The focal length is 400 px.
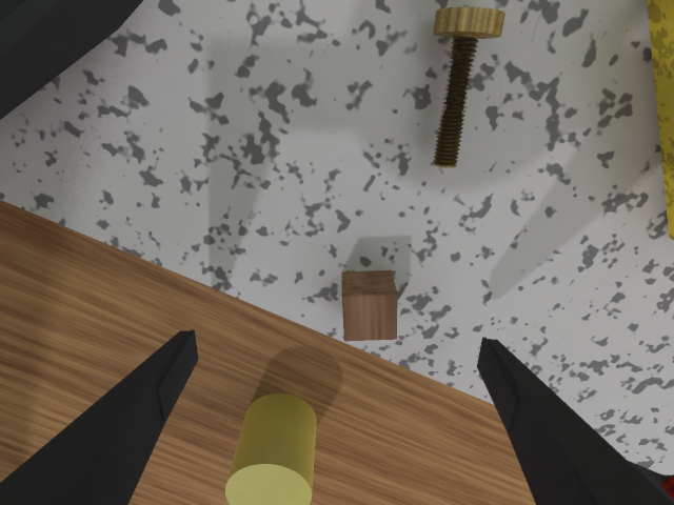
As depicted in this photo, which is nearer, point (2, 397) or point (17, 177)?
point (17, 177)

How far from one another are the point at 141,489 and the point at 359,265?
173 millimetres

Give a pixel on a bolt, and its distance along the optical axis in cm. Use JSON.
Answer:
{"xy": [464, 44], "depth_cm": 11.5}

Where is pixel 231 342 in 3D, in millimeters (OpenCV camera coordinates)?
(-46, 39, 174)

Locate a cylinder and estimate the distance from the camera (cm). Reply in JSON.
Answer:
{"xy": [274, 453], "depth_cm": 15.6}

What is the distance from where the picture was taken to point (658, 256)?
15.5cm

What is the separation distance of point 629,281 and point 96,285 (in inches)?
8.42

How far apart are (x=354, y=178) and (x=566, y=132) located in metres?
0.074

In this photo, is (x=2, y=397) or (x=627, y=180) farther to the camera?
(x=2, y=397)

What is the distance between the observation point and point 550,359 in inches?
6.89

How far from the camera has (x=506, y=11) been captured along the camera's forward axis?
0.123m

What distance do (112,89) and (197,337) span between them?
100 millimetres

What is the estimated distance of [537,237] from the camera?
152 millimetres

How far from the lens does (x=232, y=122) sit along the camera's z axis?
0.137m

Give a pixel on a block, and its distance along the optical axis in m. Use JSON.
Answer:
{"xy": [369, 305], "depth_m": 0.142}

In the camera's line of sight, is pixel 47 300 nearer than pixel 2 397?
Yes

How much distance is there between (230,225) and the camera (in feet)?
0.497

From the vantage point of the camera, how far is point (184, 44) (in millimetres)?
127

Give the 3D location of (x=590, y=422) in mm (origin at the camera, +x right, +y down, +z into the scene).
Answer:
(119, 80, 189)

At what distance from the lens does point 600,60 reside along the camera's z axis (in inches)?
5.05
